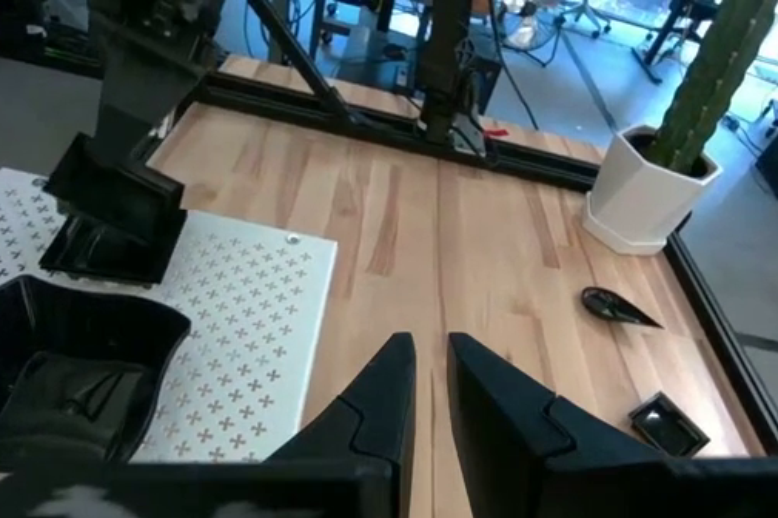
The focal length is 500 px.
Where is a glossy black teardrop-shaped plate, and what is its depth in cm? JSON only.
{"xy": [603, 301], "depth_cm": 61.3}
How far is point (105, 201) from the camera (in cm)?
27.9
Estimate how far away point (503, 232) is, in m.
0.685
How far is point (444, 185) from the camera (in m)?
0.734
